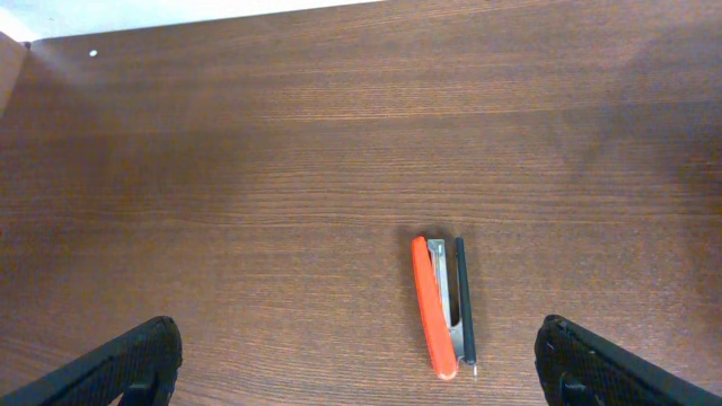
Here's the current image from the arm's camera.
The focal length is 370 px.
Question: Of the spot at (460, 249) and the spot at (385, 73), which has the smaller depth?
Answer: spot at (460, 249)

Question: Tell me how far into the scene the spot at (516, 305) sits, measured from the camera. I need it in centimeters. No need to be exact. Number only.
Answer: 28

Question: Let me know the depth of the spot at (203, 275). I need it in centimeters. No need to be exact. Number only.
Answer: 33

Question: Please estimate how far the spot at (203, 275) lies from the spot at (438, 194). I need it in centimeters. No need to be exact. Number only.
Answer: 22

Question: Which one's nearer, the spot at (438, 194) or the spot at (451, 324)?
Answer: spot at (451, 324)

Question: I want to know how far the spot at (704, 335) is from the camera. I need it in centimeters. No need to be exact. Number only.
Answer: 25

